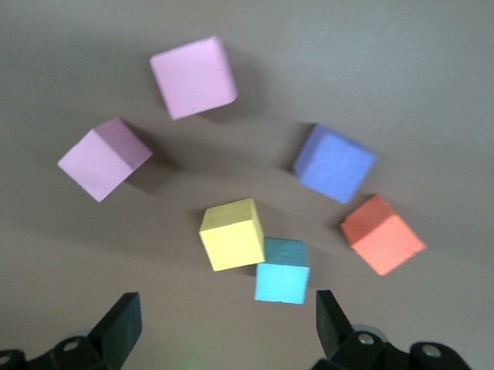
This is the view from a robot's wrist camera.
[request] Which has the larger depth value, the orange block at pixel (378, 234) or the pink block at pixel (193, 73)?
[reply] orange block
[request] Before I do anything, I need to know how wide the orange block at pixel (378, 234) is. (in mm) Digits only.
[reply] 81
